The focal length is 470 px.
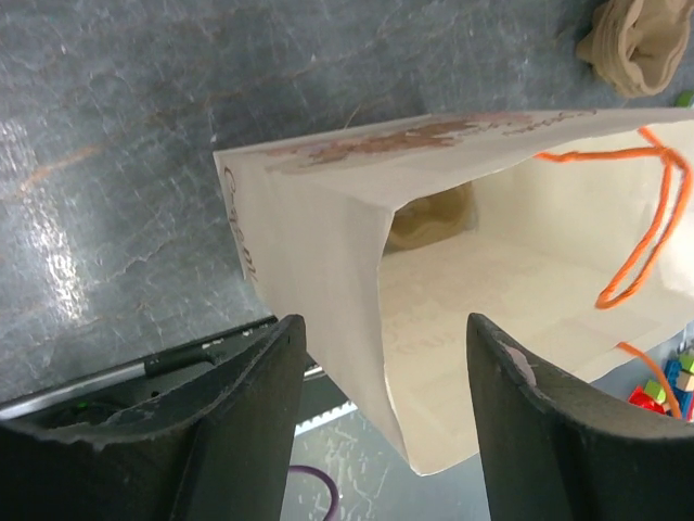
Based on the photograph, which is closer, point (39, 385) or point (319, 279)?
point (319, 279)

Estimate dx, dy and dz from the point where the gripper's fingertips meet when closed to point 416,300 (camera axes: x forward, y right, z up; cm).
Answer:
(19.4, 4.0, -1.0)

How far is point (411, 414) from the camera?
0.23 meters

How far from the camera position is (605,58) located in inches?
18.26

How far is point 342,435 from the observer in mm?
503

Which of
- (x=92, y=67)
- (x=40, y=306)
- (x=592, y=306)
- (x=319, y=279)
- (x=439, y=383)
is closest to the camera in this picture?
(x=319, y=279)

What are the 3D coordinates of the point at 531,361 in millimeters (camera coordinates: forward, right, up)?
(97, 40, -22)

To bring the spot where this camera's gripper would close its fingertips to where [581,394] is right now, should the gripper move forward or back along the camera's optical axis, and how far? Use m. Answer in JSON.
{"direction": "back", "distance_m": 0.070}

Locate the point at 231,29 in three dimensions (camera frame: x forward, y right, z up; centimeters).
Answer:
(36.3, -8.6, 17.5)

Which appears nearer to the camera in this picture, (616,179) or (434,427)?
(434,427)

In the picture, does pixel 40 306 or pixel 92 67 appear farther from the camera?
pixel 40 306

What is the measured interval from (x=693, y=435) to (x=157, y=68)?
0.39 m

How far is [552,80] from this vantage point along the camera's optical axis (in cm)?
50.9

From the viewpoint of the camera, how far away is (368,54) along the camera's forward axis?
0.41m

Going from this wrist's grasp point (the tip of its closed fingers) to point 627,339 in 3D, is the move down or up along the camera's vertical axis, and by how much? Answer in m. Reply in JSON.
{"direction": "down", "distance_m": 0.025}

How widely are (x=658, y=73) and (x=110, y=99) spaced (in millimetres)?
534

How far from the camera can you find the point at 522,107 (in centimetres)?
50.1

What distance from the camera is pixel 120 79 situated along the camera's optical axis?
34.3 centimetres

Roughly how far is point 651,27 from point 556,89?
122 millimetres

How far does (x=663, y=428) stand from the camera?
58 millimetres

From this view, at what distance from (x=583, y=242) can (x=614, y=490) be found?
310mm

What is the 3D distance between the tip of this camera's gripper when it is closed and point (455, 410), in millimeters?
104

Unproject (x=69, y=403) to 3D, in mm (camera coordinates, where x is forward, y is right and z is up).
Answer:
(378, -211, -110)

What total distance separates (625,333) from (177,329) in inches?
13.21

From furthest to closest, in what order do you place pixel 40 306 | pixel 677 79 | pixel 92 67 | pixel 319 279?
pixel 677 79 > pixel 40 306 > pixel 92 67 > pixel 319 279

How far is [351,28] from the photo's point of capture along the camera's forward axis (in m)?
0.40

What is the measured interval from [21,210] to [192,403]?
0.33 meters
